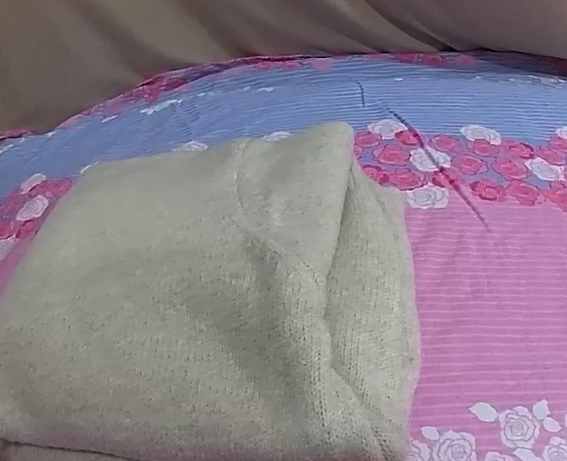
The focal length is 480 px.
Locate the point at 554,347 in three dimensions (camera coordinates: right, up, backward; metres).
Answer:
(0.174, -0.066, -0.263)

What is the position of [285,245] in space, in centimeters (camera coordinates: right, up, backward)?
(0.1, -0.8, -25.2)

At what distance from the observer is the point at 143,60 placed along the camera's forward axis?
65.4 centimetres

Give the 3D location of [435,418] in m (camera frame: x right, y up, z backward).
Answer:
(0.085, -0.102, -0.240)

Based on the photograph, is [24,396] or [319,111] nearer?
[24,396]

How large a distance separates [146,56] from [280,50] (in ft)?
0.619

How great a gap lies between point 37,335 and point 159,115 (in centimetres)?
38.5

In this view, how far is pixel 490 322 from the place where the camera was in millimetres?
285

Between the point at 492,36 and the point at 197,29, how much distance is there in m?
0.396

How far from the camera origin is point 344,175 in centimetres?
30.4

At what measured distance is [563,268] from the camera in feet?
1.023

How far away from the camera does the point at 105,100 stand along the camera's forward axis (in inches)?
27.10

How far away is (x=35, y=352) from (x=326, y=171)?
204mm

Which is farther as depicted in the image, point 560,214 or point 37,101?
point 37,101

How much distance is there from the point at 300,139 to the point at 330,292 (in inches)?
5.73

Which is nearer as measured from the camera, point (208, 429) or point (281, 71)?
point (208, 429)

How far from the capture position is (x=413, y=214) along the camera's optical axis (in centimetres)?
37.3

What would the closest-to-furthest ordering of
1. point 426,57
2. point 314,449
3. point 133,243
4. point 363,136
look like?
point 314,449 → point 133,243 → point 363,136 → point 426,57

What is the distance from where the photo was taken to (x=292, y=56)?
65.6 cm

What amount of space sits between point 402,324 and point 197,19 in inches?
21.62

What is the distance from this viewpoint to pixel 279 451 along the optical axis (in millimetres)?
197

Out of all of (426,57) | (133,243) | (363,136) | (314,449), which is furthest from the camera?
(426,57)

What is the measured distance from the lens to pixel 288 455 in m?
0.196
